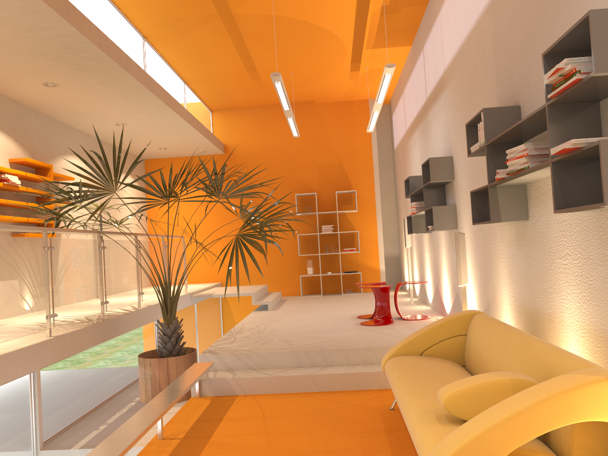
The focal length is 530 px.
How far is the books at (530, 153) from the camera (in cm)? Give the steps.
Opposite edges: (507, 156), (549, 151)
Real size ≈ 24.5 cm
Size in pixels = sqrt((549 - 507)^2 + (156 - 151)^2) = 42 px
Depth = focal length * real size / size in pixels = 530 * 24.5 / 42 = 309.2 cm
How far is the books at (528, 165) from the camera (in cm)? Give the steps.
Opposite edges: (507, 164), (547, 160)
Real size ≈ 23.0 cm
Size in pixels = sqrt((547 - 507)^2 + (164 - 160)^2) = 40 px
Depth = focal length * real size / size in pixels = 530 * 23.0 / 40 = 304.8 cm
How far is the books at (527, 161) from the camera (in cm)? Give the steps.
Opposite edges: (506, 164), (548, 158)
Real size ≈ 24.5 cm
Size in pixels = sqrt((548 - 506)^2 + (164 - 158)^2) = 42 px
Depth = focal length * real size / size in pixels = 530 * 24.5 / 42 = 309.2 cm
